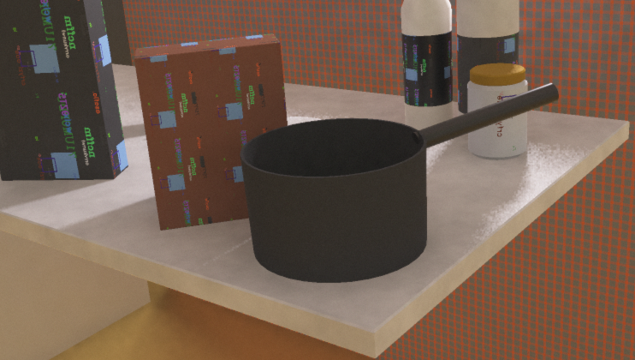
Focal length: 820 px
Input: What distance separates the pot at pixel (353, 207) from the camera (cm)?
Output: 79.7 centimeters.
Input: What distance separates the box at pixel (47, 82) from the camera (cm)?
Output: 113.6 centimeters.
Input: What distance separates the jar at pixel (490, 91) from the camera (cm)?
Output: 109.3 centimeters.
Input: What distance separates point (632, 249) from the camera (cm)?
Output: 141.0 centimeters.
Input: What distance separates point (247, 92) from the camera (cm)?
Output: 94.8 centimeters.
